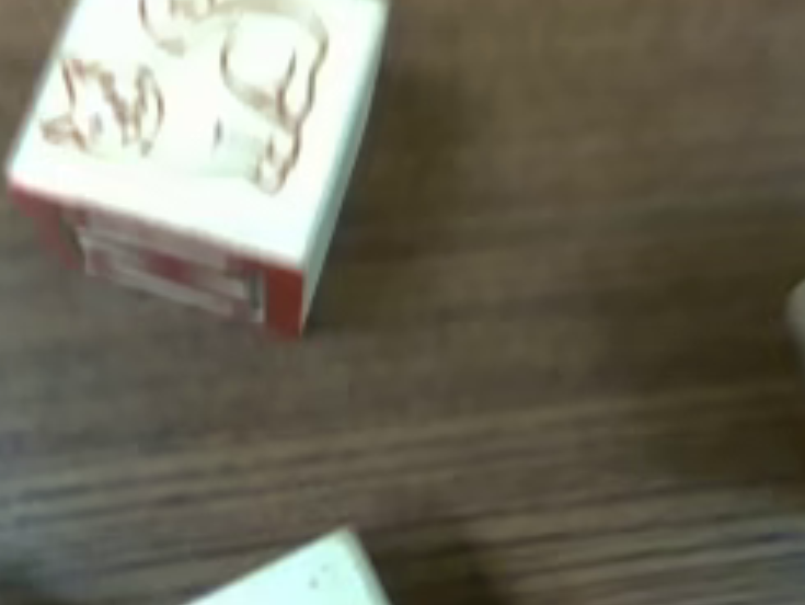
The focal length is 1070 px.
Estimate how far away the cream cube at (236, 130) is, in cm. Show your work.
Physical span ≈ 3.1 cm
Edges: (43, 72), (349, 164)
Apparent span = sqrt((349 - 43)^2 + (164 - 72)^2) = 320 px
Distance from the camera = focal length * physical span / apparent span = 1070 * 3.1 / 320 = 10.4 cm
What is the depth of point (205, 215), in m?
0.10
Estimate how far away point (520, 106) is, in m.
0.14
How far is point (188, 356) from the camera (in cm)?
12.7
